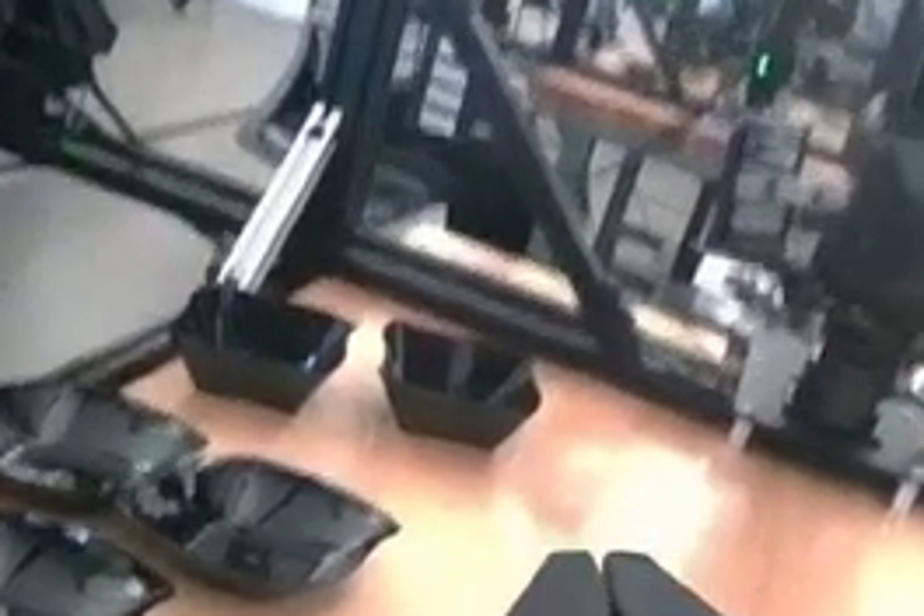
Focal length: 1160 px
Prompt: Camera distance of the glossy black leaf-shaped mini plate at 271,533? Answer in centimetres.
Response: 42.3 centimetres

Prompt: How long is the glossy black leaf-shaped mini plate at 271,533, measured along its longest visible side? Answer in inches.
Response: 3.4 inches

